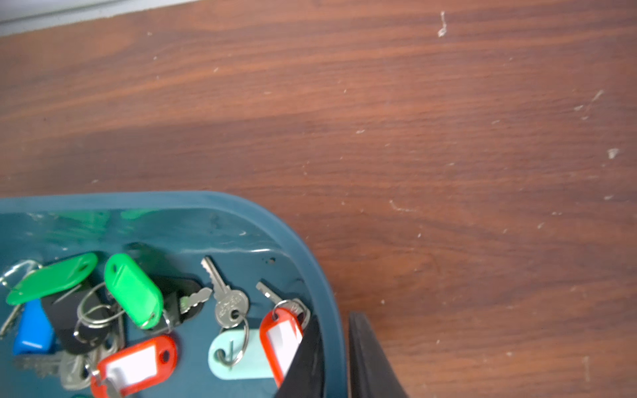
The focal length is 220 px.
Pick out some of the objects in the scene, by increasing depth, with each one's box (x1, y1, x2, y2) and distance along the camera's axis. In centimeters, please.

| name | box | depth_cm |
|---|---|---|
| red key tag | [260, 308, 303, 387] | 10.9 |
| light teal key tag | [208, 329, 273, 380] | 11.4 |
| red key tag | [91, 335, 177, 398] | 11.4 |
| silver key | [256, 282, 311, 330] | 11.5 |
| green key tag | [104, 253, 164, 329] | 11.5 |
| metal key ring | [77, 282, 125, 328] | 11.9 |
| silver key | [59, 337, 120, 391] | 11.9 |
| black car key | [41, 282, 111, 355] | 11.9 |
| silver key | [201, 256, 249, 328] | 12.1 |
| silver key | [179, 287, 213, 314] | 12.3 |

